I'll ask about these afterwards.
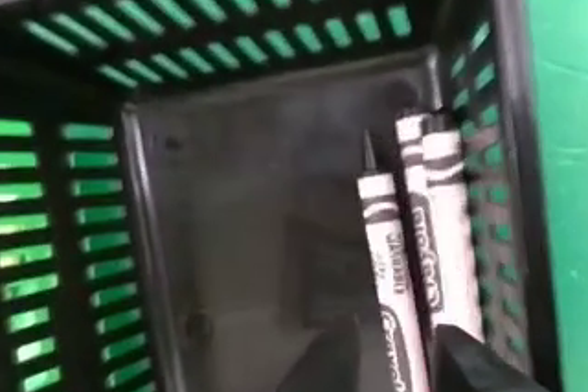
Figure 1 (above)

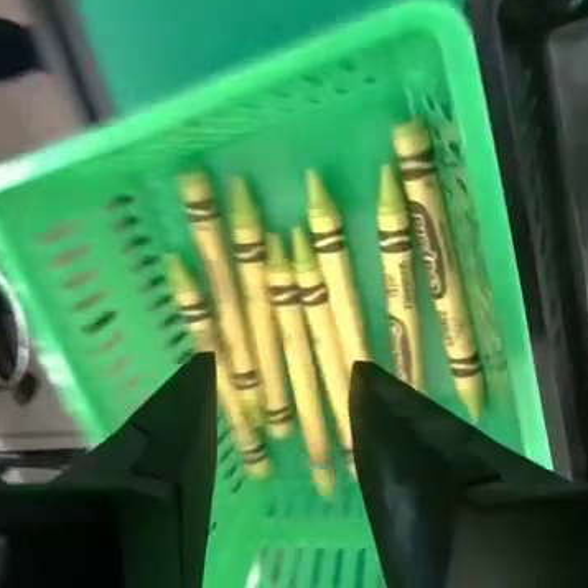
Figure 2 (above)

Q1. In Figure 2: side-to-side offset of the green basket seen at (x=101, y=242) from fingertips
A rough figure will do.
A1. 5 cm to the left, approximately.

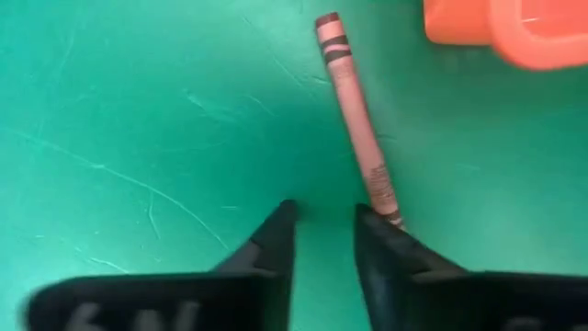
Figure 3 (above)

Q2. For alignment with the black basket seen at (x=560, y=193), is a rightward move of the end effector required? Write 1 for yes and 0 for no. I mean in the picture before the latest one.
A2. 1

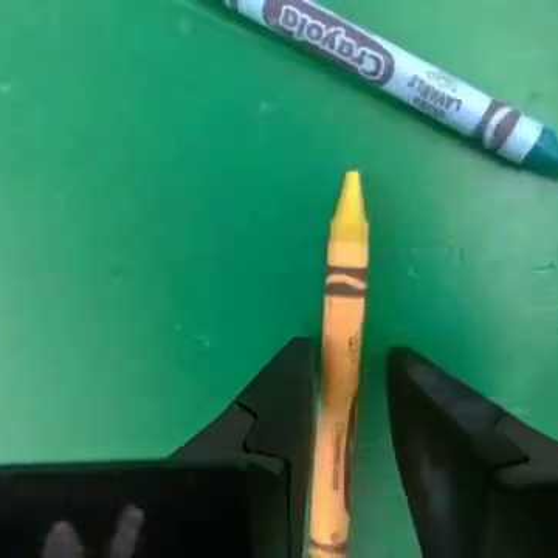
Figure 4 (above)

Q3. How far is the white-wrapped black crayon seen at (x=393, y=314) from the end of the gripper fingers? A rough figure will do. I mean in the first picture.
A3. 3 cm in a straight line.

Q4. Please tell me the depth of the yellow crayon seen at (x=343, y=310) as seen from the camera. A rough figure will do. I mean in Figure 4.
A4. That's 11 cm.

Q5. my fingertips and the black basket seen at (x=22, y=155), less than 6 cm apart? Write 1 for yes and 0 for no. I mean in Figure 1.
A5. 0

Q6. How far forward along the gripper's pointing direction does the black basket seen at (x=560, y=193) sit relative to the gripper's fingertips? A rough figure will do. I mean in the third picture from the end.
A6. Estimated 4 cm.

